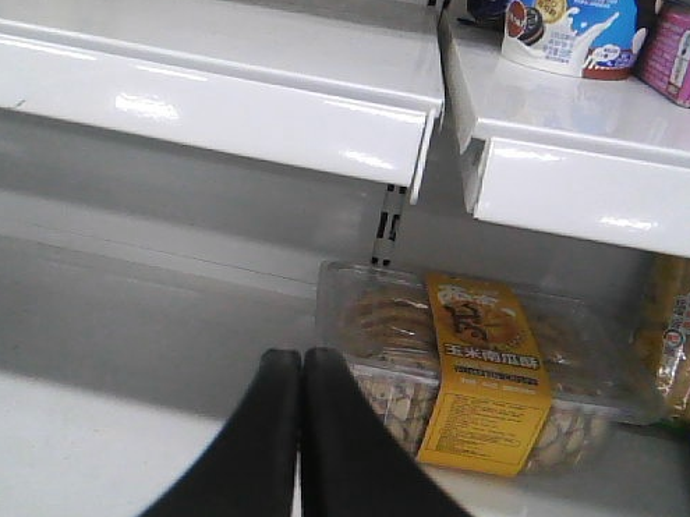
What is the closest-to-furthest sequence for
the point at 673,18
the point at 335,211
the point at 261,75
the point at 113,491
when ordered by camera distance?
the point at 261,75 → the point at 673,18 → the point at 113,491 → the point at 335,211

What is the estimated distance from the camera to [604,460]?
55.5 cm

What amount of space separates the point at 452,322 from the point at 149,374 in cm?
24.4

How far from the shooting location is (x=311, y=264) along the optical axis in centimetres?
69.3

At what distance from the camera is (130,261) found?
71.2cm

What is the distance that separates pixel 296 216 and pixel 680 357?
13.83 inches

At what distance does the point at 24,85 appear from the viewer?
10.35 inches

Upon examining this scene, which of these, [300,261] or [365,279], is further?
[300,261]

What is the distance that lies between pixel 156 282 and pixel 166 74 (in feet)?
1.487

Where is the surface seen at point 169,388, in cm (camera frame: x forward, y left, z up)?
(54.6, 13.9, -10.2)

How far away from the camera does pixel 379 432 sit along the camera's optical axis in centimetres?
9.1

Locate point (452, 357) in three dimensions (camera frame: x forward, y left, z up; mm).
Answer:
(480, -73, -67)

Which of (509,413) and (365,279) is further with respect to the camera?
(365,279)

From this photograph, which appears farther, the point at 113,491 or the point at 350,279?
the point at 350,279

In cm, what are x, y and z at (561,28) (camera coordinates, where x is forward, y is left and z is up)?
(34.0, -10.5, 11.2)

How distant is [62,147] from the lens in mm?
670

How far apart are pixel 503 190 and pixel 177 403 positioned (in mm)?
374

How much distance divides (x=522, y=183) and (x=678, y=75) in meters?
0.134

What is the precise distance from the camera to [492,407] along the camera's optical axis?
470 millimetres

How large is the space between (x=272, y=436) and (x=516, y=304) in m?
0.498

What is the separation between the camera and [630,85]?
34.7 cm

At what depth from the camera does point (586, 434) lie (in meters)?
0.496

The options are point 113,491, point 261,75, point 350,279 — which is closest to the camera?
point 261,75
